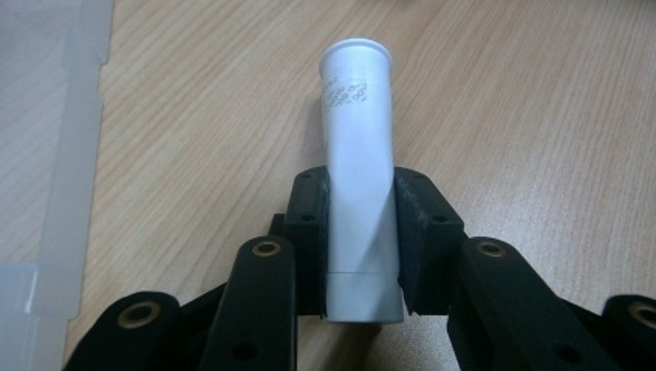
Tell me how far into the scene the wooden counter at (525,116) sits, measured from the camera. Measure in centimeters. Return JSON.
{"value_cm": 13.6}
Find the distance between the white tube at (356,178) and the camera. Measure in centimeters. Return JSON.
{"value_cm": 9.2}
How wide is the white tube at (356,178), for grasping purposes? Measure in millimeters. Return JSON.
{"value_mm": 18}
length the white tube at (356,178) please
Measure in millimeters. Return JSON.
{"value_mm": 81}
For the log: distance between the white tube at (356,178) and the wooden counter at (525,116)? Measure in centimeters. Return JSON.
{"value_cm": 8.9}
